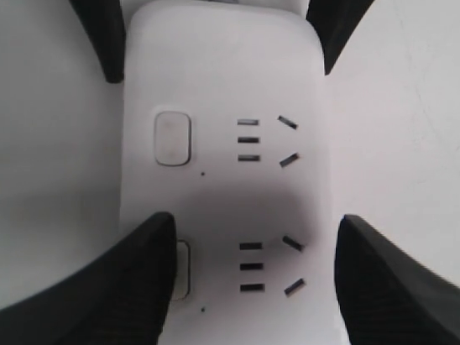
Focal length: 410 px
I need the distance from the fingertips to the switch at <172, 125>. Answer in centimeters. Answer in JSON.
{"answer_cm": 5.1}
